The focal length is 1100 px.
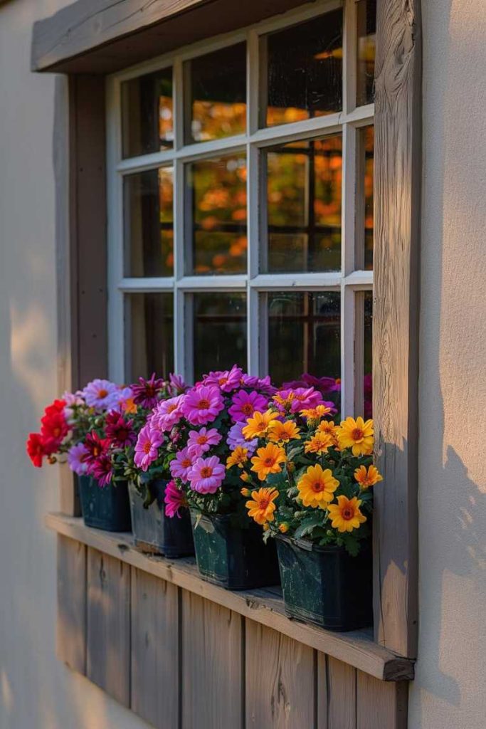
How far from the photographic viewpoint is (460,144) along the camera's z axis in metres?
1.91

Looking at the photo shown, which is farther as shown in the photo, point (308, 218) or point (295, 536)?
point (308, 218)

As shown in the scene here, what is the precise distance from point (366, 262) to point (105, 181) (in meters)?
1.22

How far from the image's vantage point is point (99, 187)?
3.29 m

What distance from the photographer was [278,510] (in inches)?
83.3

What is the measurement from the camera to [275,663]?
7.77ft

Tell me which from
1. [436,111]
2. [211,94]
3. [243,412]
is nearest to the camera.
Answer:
[436,111]

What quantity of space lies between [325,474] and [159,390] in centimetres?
86

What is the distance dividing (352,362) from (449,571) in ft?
1.89

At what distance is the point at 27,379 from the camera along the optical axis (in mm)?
3594

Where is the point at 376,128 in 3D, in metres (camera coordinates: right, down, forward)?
(0.25, -0.45, 2.08)

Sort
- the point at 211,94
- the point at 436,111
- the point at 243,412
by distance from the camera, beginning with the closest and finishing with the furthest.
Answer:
the point at 436,111 → the point at 243,412 → the point at 211,94

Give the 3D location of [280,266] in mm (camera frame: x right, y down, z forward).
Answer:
(88, -233, 2619)

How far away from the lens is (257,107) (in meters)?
2.66

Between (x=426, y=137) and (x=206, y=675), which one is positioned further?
(x=206, y=675)

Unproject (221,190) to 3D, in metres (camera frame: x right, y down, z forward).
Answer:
(-0.06, -0.45, 2.85)

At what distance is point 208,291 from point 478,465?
1.18 meters

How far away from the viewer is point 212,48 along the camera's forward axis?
2824 mm

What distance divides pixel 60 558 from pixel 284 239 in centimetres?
133

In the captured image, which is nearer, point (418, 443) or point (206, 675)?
point (418, 443)

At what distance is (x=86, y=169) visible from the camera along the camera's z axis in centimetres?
327

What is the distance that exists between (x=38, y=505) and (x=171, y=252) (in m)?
1.02

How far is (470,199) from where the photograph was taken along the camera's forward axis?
1888 mm
